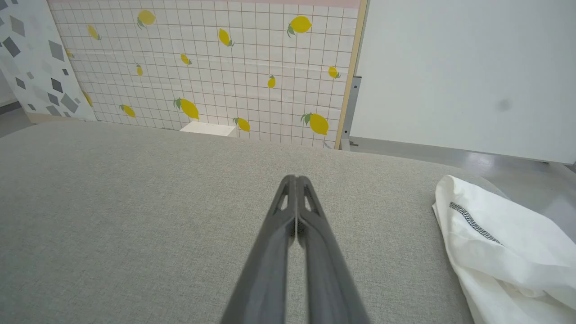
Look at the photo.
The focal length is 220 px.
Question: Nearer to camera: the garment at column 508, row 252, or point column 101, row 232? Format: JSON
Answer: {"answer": "garment at column 508, row 252"}

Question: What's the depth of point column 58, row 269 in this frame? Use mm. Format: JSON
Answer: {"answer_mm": 217}

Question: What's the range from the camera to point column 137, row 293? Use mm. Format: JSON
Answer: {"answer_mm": 205}

